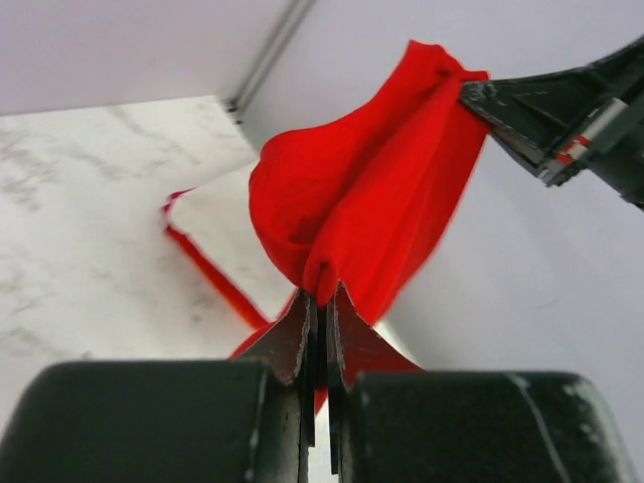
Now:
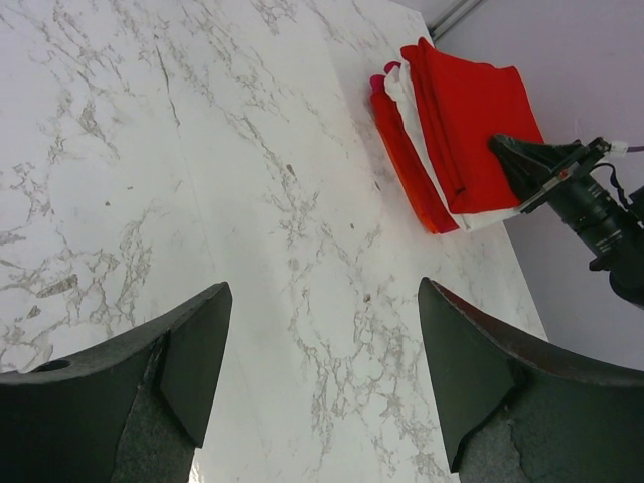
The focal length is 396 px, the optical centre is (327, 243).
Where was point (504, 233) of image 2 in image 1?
hidden
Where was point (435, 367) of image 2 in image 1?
on the gripper
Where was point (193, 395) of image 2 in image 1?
on the gripper
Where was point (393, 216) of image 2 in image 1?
[222, 340]
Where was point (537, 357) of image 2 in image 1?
on the gripper
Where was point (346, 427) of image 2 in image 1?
out of view
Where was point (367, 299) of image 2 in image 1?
hidden
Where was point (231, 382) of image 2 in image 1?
out of view
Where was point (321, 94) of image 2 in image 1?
[109, 250]
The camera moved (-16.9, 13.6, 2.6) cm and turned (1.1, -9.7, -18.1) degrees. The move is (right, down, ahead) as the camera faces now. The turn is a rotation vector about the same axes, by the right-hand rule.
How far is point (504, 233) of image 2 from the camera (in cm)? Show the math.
In image 1: hidden, so can't triangulate
Depth by eye ≈ 65.9 cm
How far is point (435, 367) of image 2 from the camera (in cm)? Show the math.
In image 1: it moves with the camera, so can't triangulate
Depth by eye ≈ 12.8 cm
